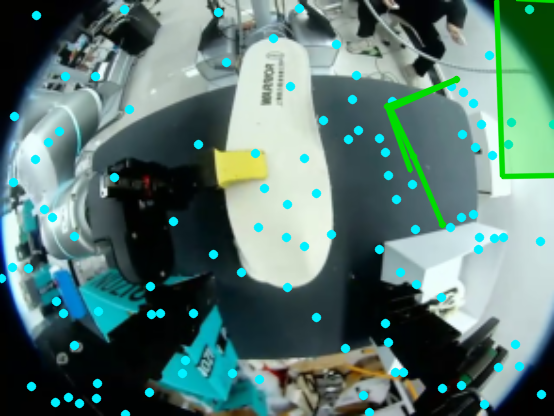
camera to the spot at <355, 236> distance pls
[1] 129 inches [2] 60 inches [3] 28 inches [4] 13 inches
[4]

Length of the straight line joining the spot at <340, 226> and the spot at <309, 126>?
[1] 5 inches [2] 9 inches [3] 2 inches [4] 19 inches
[2]

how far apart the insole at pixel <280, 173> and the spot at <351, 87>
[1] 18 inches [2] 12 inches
[2]

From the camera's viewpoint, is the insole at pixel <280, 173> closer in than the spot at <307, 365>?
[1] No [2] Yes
[2]

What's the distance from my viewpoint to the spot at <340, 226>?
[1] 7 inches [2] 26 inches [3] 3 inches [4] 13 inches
[4]

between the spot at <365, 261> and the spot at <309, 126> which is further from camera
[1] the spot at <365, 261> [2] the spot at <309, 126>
[1]

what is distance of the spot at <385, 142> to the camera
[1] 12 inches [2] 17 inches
[1]

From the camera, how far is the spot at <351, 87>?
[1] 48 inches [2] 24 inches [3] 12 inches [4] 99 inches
[3]

